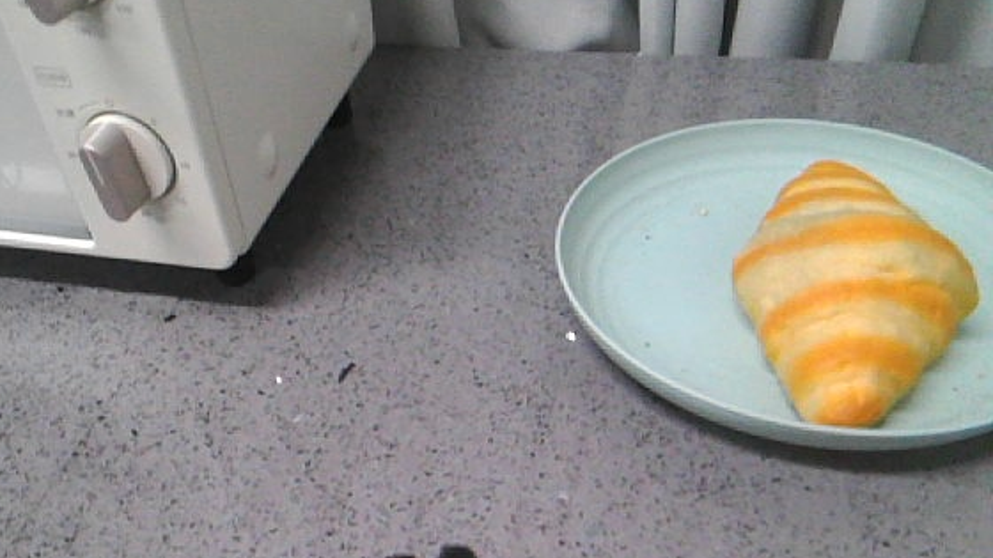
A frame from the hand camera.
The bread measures 3.1 inches across.
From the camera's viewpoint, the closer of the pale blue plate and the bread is the bread.
